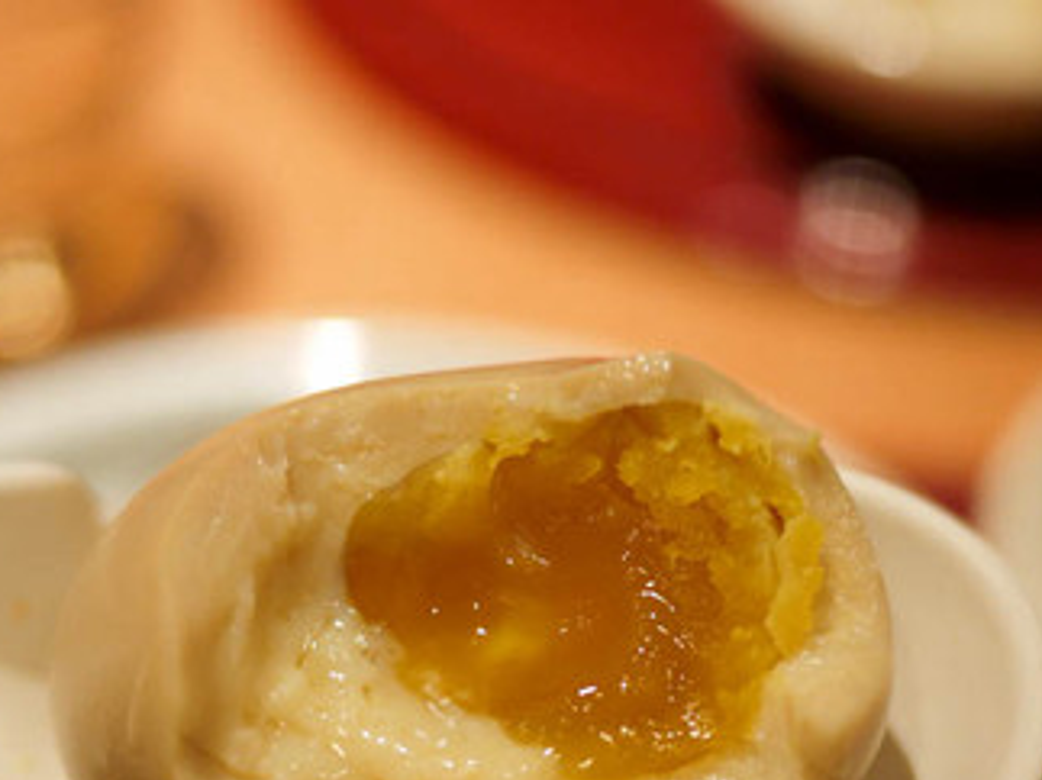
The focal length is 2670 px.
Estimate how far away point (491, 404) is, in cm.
16.0
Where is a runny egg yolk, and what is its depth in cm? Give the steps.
Pixel: (598, 585)
Edges: (346, 578), (821, 585)
Size in pixels = sqrt((821 - 346)^2 + (585 - 578)^2) = 475 px
Real size ≈ 2.9 cm
Distance from the camera = focal length * real size / size in pixels = 2670 * 2.9 / 475 = 16.3 cm
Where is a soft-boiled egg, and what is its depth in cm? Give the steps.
Pixel: (482, 665)
Edges: (62, 723), (882, 607)
Size in pixels = sqrt((882 - 62)^2 + (723 - 607)^2) = 828 px
Real size ≈ 5.0 cm
Distance from the camera = focal length * real size / size in pixels = 2670 * 5.0 / 828 = 16.1 cm
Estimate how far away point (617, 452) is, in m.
0.163
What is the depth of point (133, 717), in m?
0.152
